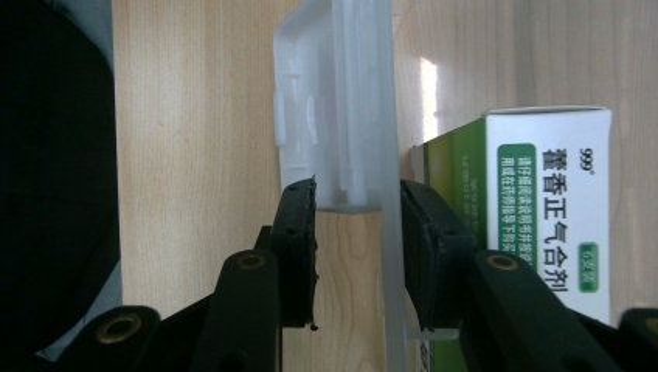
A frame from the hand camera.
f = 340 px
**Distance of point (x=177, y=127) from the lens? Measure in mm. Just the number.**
183

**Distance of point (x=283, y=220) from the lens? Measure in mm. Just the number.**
79

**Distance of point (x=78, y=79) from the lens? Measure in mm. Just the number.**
238

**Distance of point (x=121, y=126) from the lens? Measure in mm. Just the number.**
184

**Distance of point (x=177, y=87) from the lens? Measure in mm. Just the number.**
182

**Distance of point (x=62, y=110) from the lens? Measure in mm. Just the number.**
227

